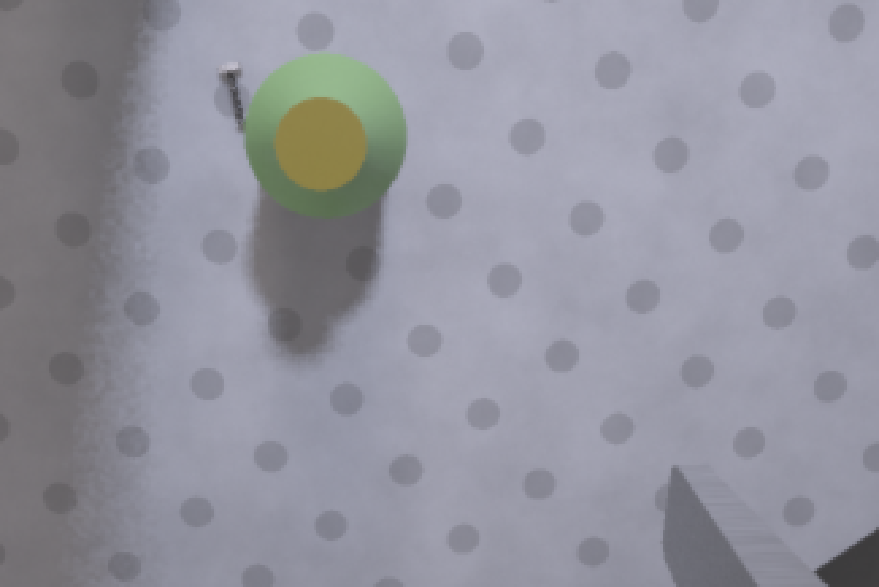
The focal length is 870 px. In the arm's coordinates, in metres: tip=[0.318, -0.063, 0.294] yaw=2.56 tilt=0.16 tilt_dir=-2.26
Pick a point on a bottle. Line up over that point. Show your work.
Bottle: pixel (325, 136)
Spot straight below the gripper: (339, 195)
Error right in the image ≈ -0.001 m
Error up in the image ≈ 0.038 m
Image right, in the arm's axes = (cos(yaw), sin(yaw)) = (cos(2.56), sin(2.56)) = (-0.836, 0.549)
Image up, in the arm's axes = (-sin(yaw), cos(yaw)) = (-0.549, -0.836)
Move = error right · image right + error up · image up = -0.001 · (-0.836, 0.549) + 0.038 · (-0.549, -0.836) = (-0.020, -0.032) m
Target = tip + move = (0.318, -0.063) + (-0.020, -0.032) = (0.298, -0.095) m
Length of the move = √((-0.020)² + (-0.032)²) = 0.038 m
Lined up before the move (within 0.02 m)? 0.038 ≥ 0.02, so no
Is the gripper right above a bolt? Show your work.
Bolt: pixel (233, 87)
Spot straight below the gripper: (339, 195)
Error right in the image ≈ -0.053 m
Error up in the image ≈ 0.056 m
Image right, in the arm's axes = (cos(yaw), sin(yaw)) = (cos(2.56), sin(2.56)) = (-0.836, 0.549)
Image up, in the arm's axes = (-sin(yaw), cos(yaw)) = (-0.549, -0.836)
Move = error right · image right + error up · image up = -0.053 · (-0.836, 0.549) + 0.056 · (-0.549, -0.836) = (0.014, -0.076) m
Target = tip + move = (0.318, -0.063) + (0.014, -0.076) = (0.332, -0.139) m
Length of the move = √(0.014² + (-0.076)²) = 0.077 m
Lined up (within 0.02 m)? 0.077 ≥ 0.02, so no
